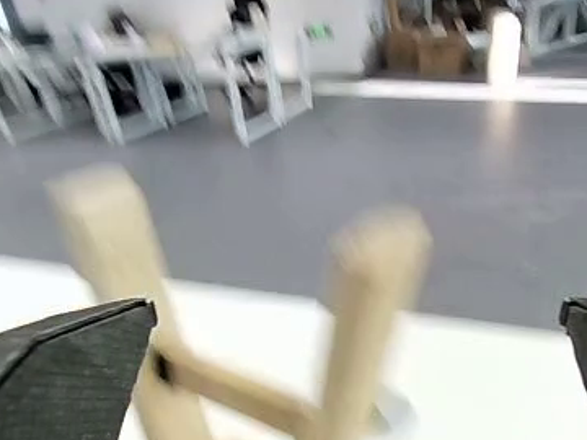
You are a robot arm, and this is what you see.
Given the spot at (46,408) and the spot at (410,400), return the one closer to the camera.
Closer: the spot at (46,408)

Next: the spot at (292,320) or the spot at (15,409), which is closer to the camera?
That's the spot at (15,409).

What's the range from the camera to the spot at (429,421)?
0.369m from the camera.

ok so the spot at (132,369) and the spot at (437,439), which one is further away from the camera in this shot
Looks like the spot at (437,439).

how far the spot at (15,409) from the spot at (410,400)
The distance is about 0.373m.

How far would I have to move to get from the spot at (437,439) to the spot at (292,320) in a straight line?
Roughly 0.208m.

